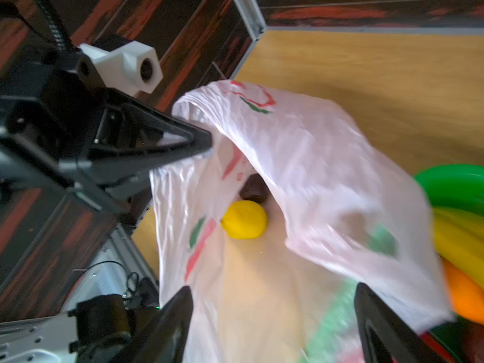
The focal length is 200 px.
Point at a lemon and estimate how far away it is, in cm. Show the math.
Pixel: (244, 222)
Endpoints: (244, 200), (244, 238)
Span in the image = 238 − 200 = 38 px
Physical span ≈ 6.5 cm
Depth = focal length × physical span / span in the image = 200 × 6.5 / 38 = 34.2 cm
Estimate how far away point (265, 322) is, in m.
0.337
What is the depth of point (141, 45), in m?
0.188
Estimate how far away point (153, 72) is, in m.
0.205
